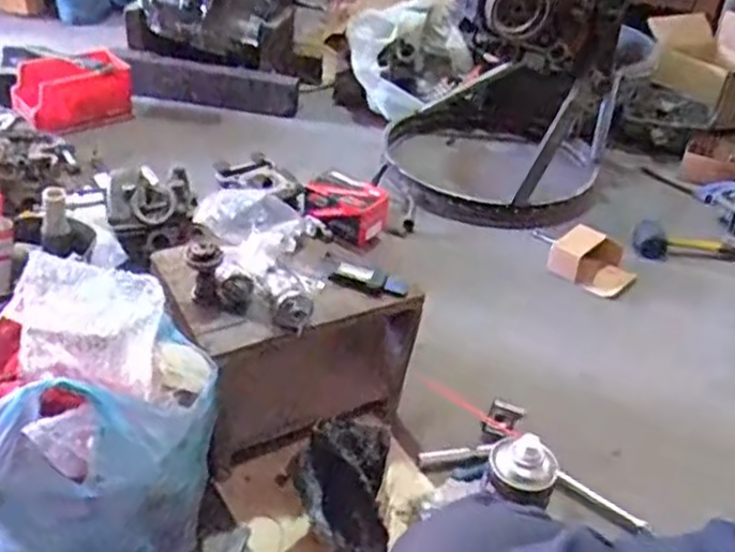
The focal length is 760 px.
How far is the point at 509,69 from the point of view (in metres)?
1.574

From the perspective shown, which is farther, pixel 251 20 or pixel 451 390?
pixel 251 20

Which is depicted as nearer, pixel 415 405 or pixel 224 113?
pixel 415 405

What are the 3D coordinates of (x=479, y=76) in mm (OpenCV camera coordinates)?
(253, -450, 1719)

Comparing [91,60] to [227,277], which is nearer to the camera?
[227,277]

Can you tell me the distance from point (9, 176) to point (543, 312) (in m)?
0.967

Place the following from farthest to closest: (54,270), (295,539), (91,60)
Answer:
(91,60) → (295,539) → (54,270)

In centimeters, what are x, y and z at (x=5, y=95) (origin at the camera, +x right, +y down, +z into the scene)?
(-83.4, -41.5, 173.8)

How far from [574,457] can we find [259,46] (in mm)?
1190

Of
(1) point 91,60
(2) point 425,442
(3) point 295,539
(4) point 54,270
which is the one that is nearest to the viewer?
(4) point 54,270

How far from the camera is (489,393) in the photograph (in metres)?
1.034

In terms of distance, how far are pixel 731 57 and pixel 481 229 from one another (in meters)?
0.967

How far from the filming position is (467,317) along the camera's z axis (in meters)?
1.370

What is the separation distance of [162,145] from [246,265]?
1.057 metres

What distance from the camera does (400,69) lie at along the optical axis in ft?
5.802

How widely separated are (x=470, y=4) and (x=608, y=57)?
32.1 centimetres

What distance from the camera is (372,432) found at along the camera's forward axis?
860 mm

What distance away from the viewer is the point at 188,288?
879 millimetres

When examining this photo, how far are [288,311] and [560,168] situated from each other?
42.79 inches

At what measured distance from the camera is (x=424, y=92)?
5.960 feet

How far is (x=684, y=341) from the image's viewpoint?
133.6 cm

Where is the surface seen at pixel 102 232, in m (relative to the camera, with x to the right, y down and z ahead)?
(-0.348, -0.058, 0.995)

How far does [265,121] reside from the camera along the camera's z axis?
73.87 inches
